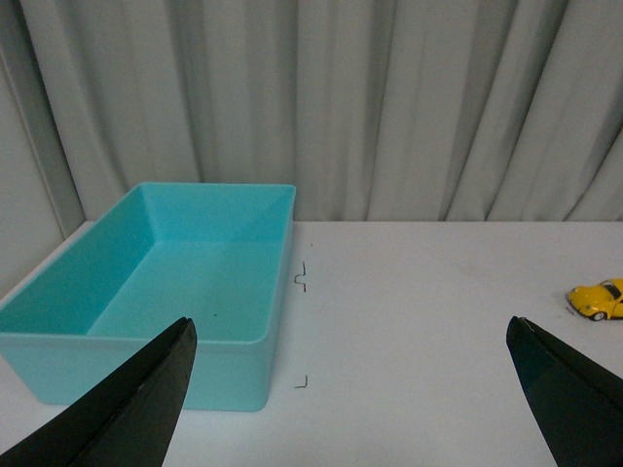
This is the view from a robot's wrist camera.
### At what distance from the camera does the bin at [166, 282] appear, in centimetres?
53.1 centimetres

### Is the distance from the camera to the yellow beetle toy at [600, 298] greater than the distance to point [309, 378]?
yes

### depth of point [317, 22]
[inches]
19.1 inches

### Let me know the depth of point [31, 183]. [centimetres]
55.6 centimetres

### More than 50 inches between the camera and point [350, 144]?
no

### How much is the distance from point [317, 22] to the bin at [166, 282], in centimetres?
39.3 centimetres

